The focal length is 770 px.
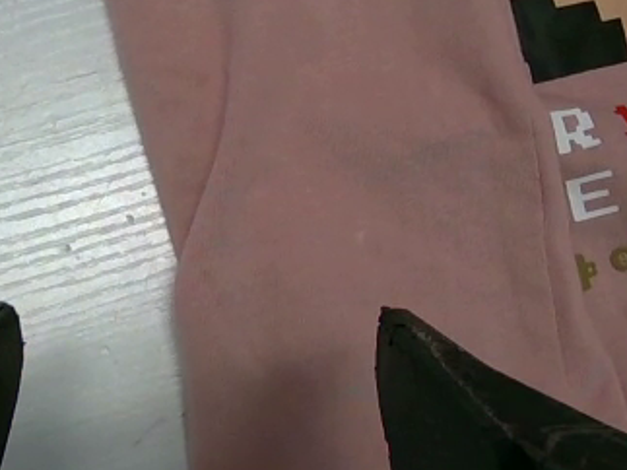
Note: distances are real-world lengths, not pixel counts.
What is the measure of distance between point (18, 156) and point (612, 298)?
0.17 m

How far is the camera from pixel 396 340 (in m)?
0.13

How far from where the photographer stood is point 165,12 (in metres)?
0.20

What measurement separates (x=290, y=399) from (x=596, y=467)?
0.13m

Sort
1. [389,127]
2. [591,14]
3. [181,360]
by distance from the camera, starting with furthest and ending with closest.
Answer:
[591,14] > [389,127] > [181,360]

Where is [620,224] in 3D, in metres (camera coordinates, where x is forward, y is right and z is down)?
(0.232, 0.088, -0.003)

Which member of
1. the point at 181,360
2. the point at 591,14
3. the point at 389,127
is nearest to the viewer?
the point at 181,360

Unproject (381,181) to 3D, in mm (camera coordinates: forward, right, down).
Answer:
(216, 18, -15)

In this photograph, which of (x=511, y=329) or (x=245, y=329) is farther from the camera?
(x=511, y=329)

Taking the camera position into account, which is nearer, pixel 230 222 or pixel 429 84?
pixel 230 222

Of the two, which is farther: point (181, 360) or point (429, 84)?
point (429, 84)

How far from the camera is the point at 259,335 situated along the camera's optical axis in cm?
20.0

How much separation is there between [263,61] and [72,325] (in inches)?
3.46

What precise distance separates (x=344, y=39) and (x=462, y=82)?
3.6cm

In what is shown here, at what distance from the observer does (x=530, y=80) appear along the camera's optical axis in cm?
23.6

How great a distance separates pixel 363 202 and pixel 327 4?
0.187ft

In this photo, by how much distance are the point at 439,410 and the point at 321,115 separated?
0.401 ft

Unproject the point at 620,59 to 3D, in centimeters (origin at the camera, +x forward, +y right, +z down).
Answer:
(24.5, 9.3, -5.4)

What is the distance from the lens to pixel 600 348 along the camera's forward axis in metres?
0.22

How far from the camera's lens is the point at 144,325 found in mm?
202

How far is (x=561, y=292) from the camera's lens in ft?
0.73

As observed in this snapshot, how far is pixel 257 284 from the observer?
7.90 inches

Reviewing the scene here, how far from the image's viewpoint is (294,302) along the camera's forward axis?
0.20 m
